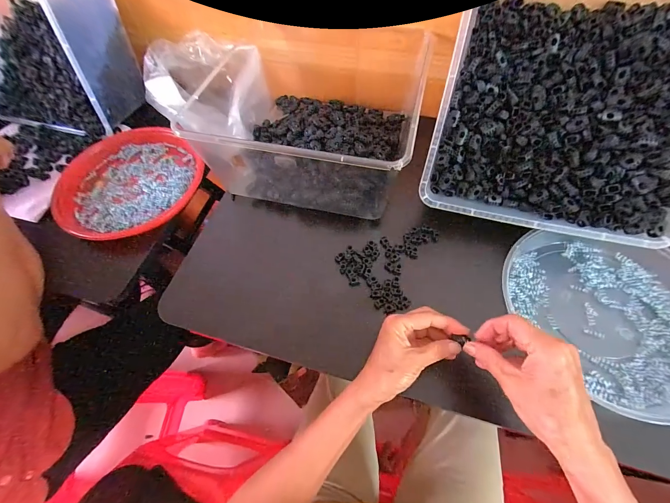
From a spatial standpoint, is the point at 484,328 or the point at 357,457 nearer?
the point at 484,328

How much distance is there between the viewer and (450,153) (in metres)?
0.398

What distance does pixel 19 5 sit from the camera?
59.6cm

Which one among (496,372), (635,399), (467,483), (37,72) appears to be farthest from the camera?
(37,72)

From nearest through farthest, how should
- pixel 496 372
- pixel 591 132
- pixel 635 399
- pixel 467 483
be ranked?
pixel 496 372
pixel 635 399
pixel 591 132
pixel 467 483

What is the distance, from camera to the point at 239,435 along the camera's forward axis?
0.945 m

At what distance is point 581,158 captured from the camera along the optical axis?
369 mm

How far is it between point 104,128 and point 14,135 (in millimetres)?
231

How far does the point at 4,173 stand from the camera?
0.501 meters

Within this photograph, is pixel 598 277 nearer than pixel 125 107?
Yes

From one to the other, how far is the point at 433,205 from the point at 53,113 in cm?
75.3

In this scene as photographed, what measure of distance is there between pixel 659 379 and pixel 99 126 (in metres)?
0.904

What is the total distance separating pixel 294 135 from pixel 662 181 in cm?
47.2

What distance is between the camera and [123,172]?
1.771 ft

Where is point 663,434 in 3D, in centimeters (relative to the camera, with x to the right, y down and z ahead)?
(50.4, 28.1, 45.8)

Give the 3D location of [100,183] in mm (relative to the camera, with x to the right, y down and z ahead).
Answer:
(-418, -121, 530)

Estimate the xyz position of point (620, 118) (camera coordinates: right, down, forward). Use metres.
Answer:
(0.340, -0.158, 0.355)

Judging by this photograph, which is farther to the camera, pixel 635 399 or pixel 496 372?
pixel 635 399

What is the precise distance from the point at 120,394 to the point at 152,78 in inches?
23.91

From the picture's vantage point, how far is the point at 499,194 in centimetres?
40.4

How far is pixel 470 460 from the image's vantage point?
1.579 ft

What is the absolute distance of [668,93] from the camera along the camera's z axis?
0.344m

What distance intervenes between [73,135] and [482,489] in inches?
37.80
